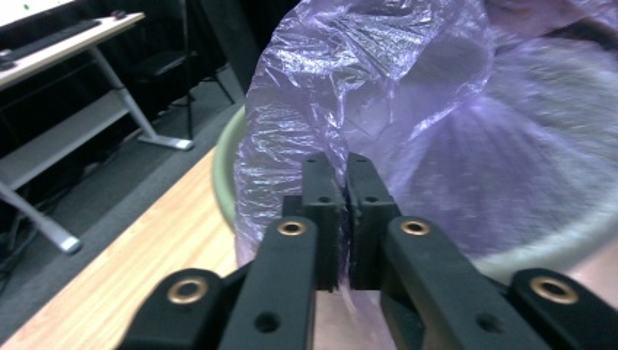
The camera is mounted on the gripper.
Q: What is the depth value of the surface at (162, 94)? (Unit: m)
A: 2.23 m.
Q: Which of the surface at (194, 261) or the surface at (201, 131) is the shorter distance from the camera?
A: The surface at (194, 261).
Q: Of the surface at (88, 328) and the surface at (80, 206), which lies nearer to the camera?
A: The surface at (88, 328).
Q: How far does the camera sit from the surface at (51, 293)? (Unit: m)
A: 1.30 m.
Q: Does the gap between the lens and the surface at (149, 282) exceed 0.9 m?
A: Nope.
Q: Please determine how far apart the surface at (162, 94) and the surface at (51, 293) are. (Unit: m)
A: 1.42 m.
